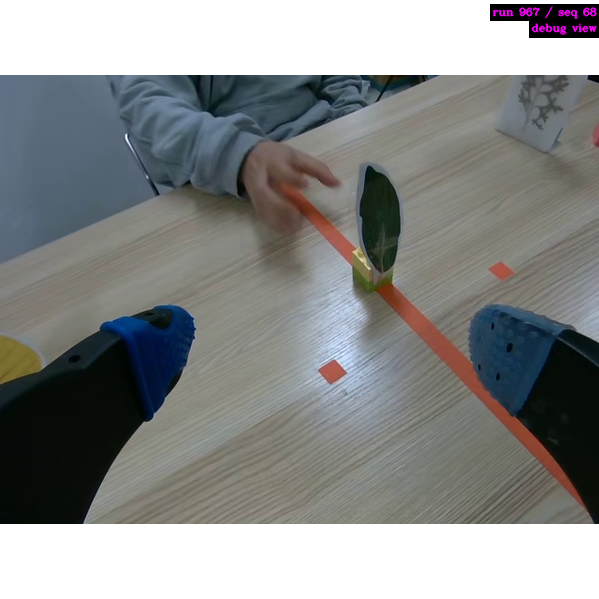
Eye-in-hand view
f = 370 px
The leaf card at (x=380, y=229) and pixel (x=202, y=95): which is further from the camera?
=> pixel (x=202, y=95)
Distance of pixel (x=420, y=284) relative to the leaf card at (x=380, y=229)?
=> 9.4 cm
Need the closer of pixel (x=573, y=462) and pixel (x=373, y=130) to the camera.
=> pixel (x=573, y=462)
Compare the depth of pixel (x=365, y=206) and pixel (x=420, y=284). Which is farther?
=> pixel (x=420, y=284)
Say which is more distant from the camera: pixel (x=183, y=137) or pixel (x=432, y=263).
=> pixel (x=183, y=137)
